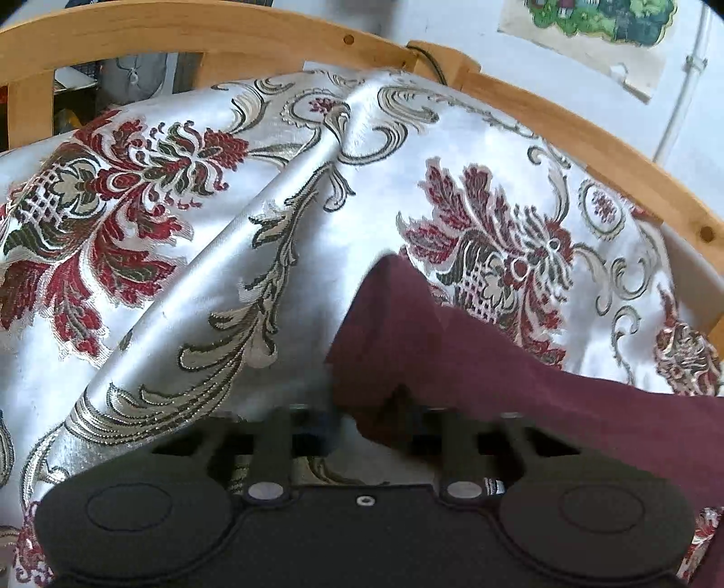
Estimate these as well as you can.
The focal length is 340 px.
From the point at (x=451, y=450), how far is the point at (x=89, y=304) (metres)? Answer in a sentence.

The direct distance between the point at (x=451, y=450) and the point at (x=89, y=304) works out to 0.145 m.

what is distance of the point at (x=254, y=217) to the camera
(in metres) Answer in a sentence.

The camera is separated from the point at (x=254, y=217) by 0.136 m.

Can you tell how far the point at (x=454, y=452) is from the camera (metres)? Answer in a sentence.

The distance from the camera to the point at (x=454, y=452) is 0.075 m.

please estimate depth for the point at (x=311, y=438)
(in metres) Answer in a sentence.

The range from the camera to the point at (x=311, y=438) is 0.092 m.

